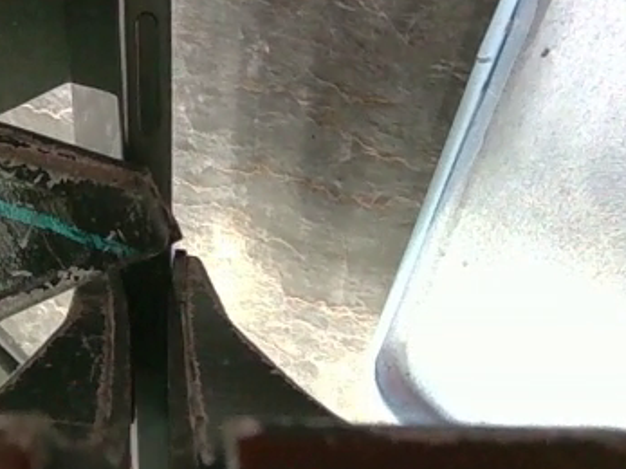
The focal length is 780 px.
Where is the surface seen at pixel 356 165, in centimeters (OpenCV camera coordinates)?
(0.9, -1.6, 18.6)

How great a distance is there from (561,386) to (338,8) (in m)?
0.093

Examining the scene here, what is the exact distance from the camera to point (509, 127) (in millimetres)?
161

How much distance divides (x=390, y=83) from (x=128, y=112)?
79 millimetres

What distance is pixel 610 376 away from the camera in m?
0.167

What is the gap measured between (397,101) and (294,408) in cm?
10.5

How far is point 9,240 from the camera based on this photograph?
0.339 ft

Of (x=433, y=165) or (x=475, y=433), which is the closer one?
(x=475, y=433)

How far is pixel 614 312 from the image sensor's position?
162 millimetres

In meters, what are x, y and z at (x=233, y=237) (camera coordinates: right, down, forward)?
(-0.023, 0.001, 0.220)

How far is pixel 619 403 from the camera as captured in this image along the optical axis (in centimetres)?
16.9

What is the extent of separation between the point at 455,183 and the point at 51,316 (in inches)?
7.57

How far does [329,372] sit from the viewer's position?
0.707 feet

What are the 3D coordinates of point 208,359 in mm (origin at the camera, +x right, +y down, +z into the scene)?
(-13, 15, 94)

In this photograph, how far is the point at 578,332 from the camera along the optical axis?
16.8 cm

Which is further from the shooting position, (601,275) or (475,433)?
(601,275)

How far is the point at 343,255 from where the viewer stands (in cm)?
19.8

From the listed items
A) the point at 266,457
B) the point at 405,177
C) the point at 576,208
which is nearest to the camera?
the point at 266,457

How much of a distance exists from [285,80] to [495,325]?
7.3 centimetres

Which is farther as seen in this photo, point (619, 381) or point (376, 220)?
point (376, 220)

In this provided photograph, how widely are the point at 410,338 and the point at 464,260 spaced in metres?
0.027

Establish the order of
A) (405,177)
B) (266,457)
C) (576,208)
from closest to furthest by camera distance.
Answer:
(266,457) → (576,208) → (405,177)

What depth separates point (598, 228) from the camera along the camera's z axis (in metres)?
0.158
